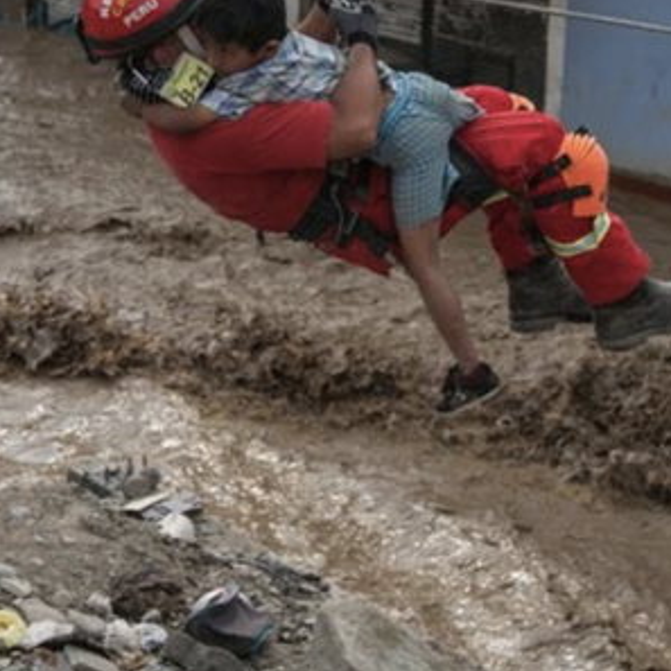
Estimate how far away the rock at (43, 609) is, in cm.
702.5
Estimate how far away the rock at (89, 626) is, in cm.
701.6
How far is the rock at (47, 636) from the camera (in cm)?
668.4
